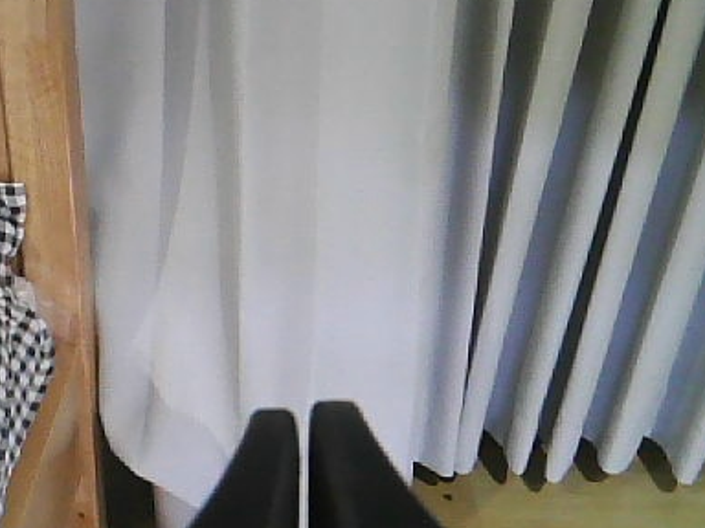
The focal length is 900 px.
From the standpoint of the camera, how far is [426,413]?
4.429 ft

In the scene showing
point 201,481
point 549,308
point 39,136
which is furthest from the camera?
point 549,308

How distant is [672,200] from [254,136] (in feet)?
2.002

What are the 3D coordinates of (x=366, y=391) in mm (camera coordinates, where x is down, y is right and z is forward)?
(159, 17, 1138)

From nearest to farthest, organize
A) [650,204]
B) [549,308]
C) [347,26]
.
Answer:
[347,26]
[650,204]
[549,308]

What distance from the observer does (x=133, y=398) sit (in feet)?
3.557

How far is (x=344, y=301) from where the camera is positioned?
1090 mm

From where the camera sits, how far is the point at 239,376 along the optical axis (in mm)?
1070

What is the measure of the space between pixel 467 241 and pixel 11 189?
1.887 ft

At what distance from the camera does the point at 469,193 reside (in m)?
1.162

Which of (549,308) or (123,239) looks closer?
(123,239)

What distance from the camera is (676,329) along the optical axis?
4.361ft

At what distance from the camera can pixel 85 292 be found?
99.8cm

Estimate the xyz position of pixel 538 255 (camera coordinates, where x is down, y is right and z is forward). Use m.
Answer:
(-0.012, 0.256, 1.273)

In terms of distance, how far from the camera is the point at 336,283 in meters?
1.081

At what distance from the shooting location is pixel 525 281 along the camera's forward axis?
129.4 cm

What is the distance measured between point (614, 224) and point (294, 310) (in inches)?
17.25

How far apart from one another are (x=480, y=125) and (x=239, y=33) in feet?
1.149

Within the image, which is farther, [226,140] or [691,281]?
[691,281]

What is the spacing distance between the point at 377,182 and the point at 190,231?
22.3cm

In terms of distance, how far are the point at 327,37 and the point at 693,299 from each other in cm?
67.1

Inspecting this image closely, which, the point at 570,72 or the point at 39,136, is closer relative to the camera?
the point at 39,136

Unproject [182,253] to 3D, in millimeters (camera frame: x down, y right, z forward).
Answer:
(-11, -198, 1050)
